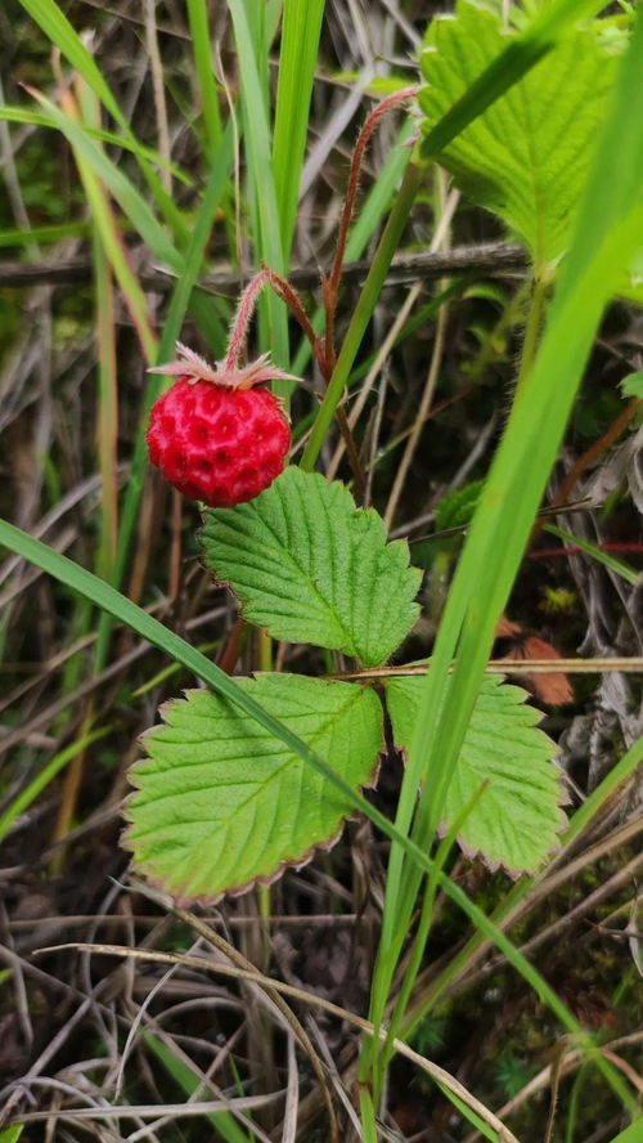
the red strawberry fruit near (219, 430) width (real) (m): 0.013
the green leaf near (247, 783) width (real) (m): 0.019
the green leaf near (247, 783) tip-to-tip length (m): 0.028
